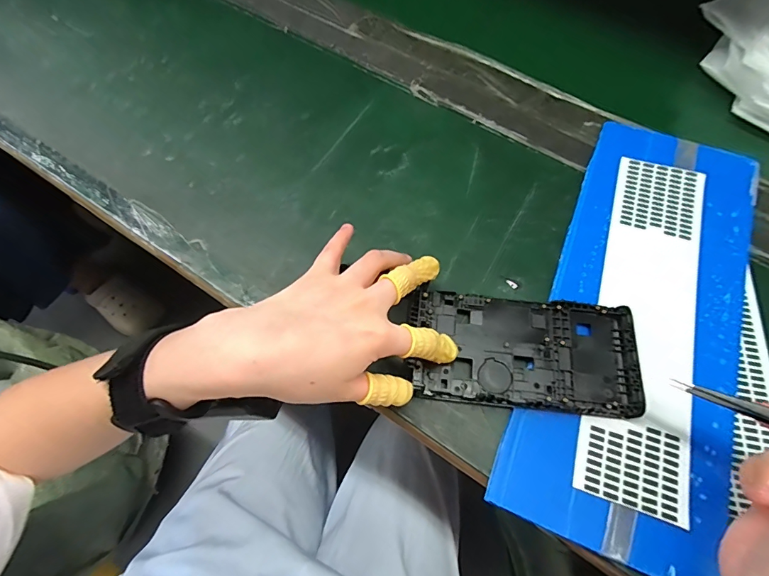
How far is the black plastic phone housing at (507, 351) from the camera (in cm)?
28.5
